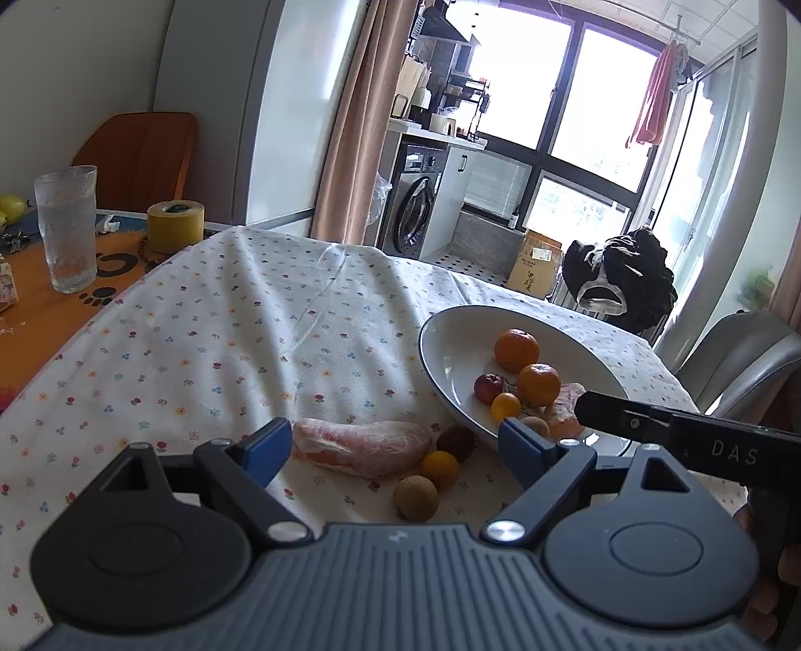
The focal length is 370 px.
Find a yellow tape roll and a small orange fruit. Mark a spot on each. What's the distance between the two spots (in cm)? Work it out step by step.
Yellow tape roll: at (173, 222), depth ≈ 38.7 cm
Small orange fruit: at (515, 349), depth ≈ 33.9 cm
Gap across the image ≈ 41.7 cm
Depth gap = 38.7 - 33.9 = 4.8 cm
Total distance = √(gap across the image² + depth gap²) = √(41.7² + 4.8²) = 42.0 cm
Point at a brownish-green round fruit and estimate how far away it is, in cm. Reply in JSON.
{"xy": [415, 496], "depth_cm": 19.9}
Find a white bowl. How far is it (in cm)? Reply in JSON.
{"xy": [457, 340], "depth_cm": 34.4}
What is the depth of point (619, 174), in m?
2.191
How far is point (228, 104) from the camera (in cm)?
77.7
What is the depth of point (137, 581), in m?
0.038
